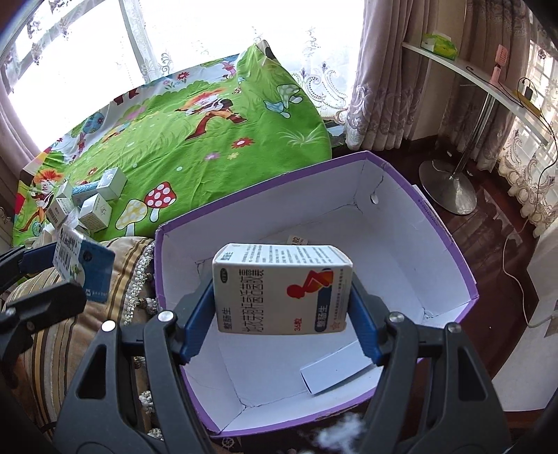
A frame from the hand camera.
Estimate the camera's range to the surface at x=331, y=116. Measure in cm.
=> The surface at x=331, y=116 sits about 105.8 cm away.
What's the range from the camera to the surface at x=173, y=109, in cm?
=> Looks like 46.3 cm.
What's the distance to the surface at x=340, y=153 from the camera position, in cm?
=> Depth: 111.2 cm.
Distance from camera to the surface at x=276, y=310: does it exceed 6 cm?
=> Yes
